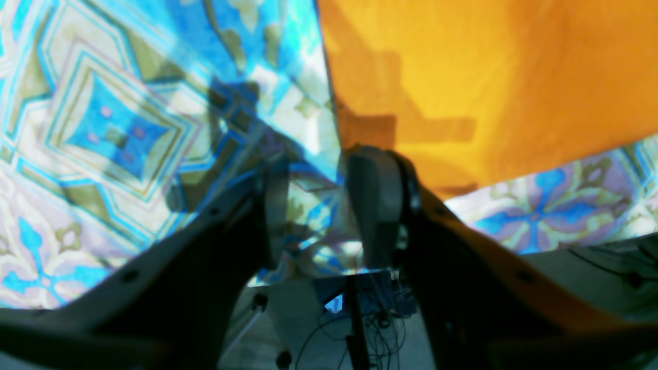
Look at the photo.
- 3D distance between the point at 625,76 and the point at 621,98: 0.9 cm
- the point at 111,128 camera depth: 11.5 cm
- distance between the point at 51,23 and the point at 236,162: 8.1 cm
- estimated 3D distance, the point at 111,128 to the point at 304,275: 11.0 cm
- the point at 51,23 observed depth: 9.9 cm
